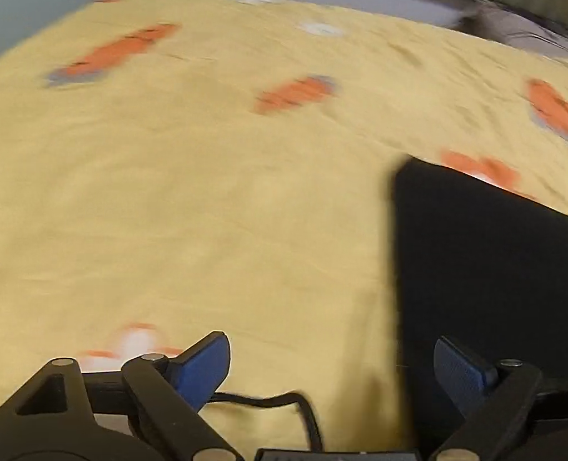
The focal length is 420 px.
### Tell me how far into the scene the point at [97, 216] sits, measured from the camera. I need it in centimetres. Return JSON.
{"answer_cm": 26.1}

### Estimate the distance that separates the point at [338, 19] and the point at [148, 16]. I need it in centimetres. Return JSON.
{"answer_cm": 30.7}

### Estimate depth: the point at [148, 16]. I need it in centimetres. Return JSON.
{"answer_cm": 57.7}

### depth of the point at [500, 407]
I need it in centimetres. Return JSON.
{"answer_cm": 7.1}

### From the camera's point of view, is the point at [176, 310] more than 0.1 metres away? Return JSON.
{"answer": true}

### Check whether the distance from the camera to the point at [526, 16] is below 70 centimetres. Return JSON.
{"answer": false}

